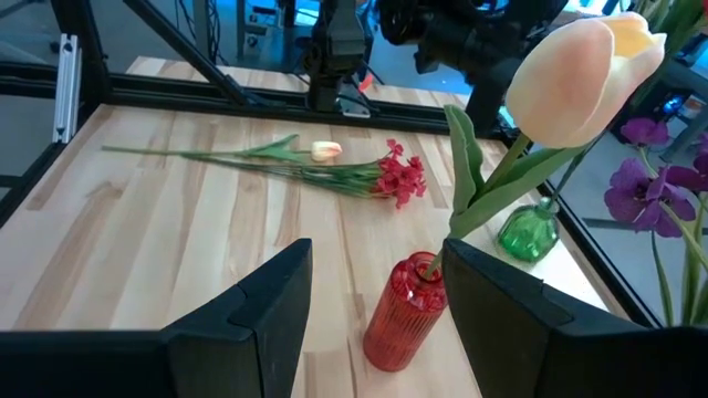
[request] In this image, is the red vase at 412,305 narrower than 10 centimeters?
[reply] yes
[request] Estimate the green vase at 527,238's real width, not how big it looks in the image. Measure in cm. Tell me briefly.
[reply] I'd say 6.7 centimeters.
[request] What's the distance between the red vase at 412,305 and the cream tulip at 325,148, in cm? Tell me briefly.
[reply] They're about 32.6 centimeters apart.
[request] Need depth of the red vase at 412,305 from the camera. Measure in cm. Tell me briefly.
[reply] The camera is 27.7 centimeters from the red vase at 412,305.
[request] How much distance separates the camera from the cream tulip at 325,148, in cm? Tell me briefly.
[reply] Looks like 54.9 centimeters.
